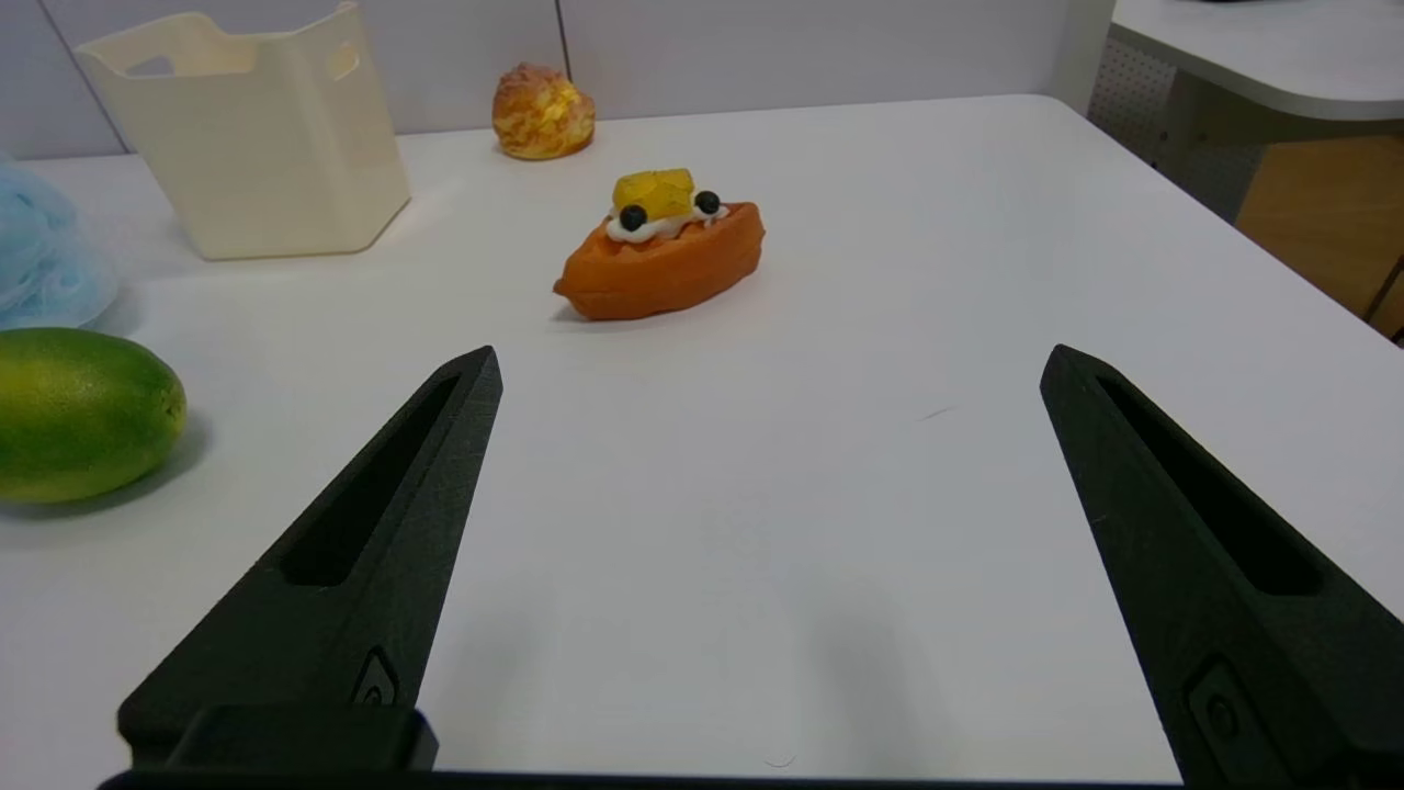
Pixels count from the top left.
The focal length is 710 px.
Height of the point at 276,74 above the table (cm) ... 10.4
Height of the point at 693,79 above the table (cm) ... 2.5
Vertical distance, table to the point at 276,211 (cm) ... 2.9
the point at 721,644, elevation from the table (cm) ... 0.0
